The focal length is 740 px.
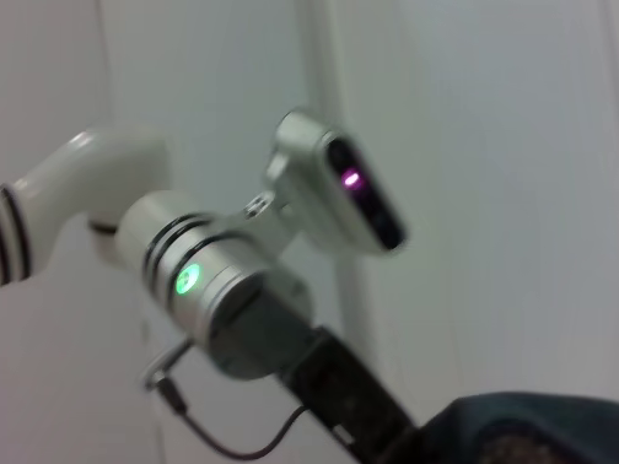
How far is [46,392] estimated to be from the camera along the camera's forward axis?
4.456 ft

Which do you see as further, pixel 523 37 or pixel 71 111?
pixel 71 111

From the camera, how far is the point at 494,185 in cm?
82.0

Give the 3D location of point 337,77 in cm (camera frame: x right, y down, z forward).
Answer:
(4.9, -27.4, 131.2)

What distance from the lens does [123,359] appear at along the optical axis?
4.497 feet

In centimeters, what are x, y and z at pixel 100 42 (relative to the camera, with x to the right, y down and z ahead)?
(-39.1, -35.6, 140.3)

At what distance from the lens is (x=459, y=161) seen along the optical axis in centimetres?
89.0

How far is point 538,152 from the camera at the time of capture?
28.73 inches

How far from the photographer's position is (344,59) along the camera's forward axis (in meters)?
1.261

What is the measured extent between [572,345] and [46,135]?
1036mm

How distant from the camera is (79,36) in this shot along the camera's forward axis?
140.1cm

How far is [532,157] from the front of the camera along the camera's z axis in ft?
2.429

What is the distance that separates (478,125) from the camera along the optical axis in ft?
2.740

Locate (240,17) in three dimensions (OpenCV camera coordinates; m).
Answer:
(-0.133, -0.410, 1.420)

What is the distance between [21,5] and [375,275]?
823mm

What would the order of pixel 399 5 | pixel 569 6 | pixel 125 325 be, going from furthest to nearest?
pixel 125 325 > pixel 399 5 > pixel 569 6

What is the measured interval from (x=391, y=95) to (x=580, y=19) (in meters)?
0.449

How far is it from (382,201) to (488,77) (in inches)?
17.07

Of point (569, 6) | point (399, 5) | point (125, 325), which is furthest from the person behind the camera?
point (125, 325)

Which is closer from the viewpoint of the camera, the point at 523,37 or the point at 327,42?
the point at 523,37

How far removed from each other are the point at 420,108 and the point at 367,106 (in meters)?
0.212

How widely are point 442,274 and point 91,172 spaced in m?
0.604
